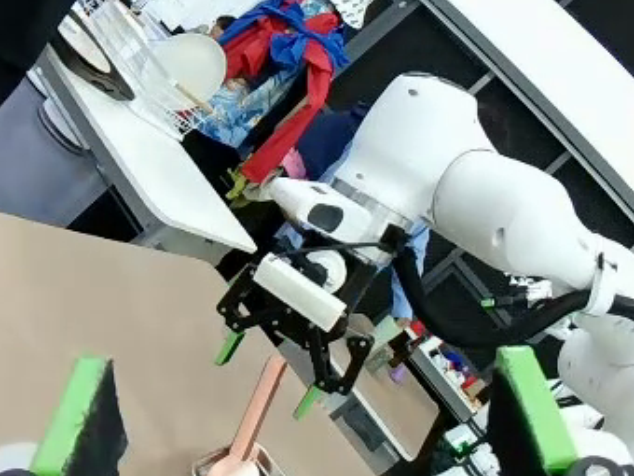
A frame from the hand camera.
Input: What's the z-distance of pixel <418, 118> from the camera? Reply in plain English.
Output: Measured from the camera, pixel <418, 118> is 2 ft away.
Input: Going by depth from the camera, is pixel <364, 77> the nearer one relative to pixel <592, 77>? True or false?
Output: false
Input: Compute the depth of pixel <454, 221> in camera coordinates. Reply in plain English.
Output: Pixel <454, 221> sits 2 ft from the camera.
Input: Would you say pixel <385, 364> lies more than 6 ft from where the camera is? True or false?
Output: true
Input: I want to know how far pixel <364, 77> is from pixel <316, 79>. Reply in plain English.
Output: Between pixel <364, 77> and pixel <316, 79>, the distance is 8 ft.
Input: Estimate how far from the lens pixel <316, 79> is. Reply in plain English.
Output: Relative to the camera, pixel <316, 79> sits at a depth of 7 ft.
